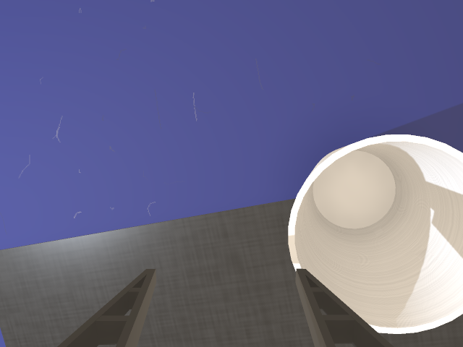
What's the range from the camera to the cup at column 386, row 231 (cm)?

25.5 centimetres

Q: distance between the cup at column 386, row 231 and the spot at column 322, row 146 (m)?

0.074 metres

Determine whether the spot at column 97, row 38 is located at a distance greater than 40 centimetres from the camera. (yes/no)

No

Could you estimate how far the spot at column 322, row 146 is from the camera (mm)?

276 millimetres

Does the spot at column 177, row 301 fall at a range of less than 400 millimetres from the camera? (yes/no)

Yes

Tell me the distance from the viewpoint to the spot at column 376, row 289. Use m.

0.200 metres

